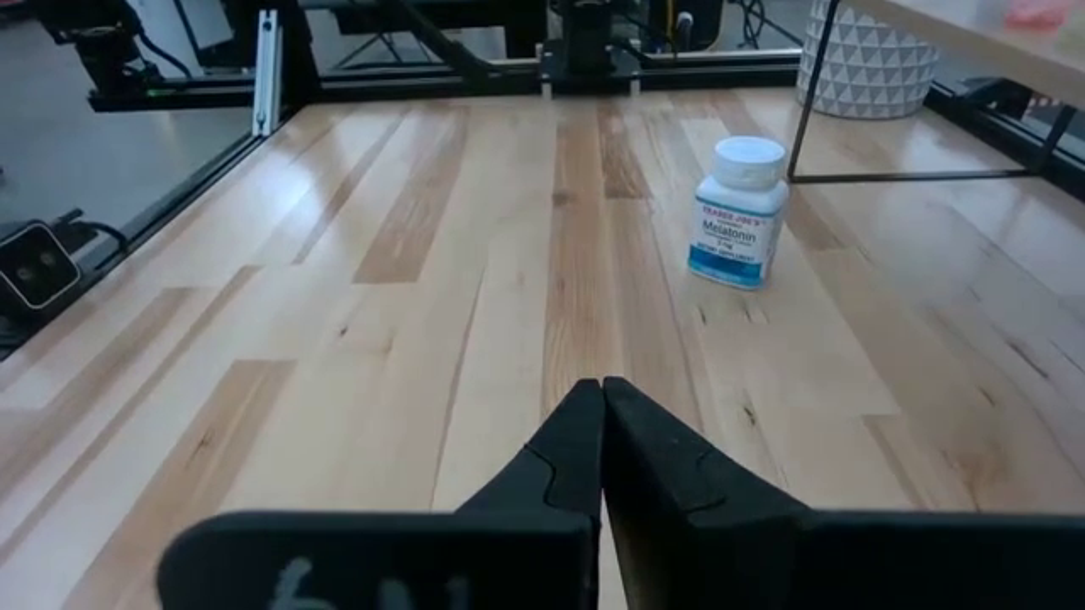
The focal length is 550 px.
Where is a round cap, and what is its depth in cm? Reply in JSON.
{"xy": [748, 168], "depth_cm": 30.2}
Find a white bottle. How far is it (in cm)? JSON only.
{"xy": [740, 204], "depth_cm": 31.5}
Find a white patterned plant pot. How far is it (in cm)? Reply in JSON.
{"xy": [875, 78], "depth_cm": 54.4}
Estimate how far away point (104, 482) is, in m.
0.249
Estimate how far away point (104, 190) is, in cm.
49.8
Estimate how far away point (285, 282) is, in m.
0.373
